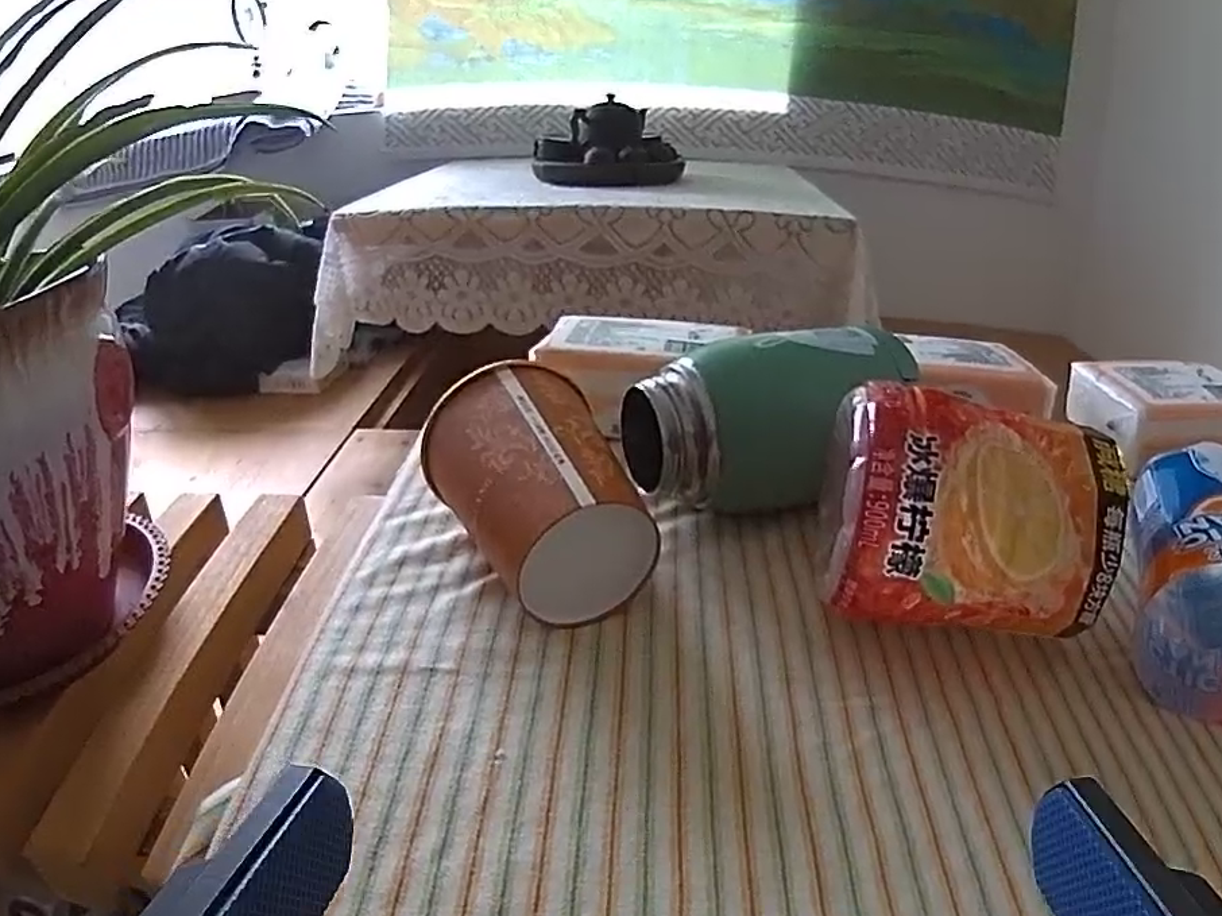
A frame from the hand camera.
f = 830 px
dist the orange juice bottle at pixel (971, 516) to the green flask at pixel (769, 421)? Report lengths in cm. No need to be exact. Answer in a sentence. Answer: I'd say 10 cm.
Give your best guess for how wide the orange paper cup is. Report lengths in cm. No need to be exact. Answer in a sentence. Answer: It measures about 6 cm.
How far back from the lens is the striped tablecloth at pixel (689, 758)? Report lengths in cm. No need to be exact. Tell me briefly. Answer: Maybe 24 cm.
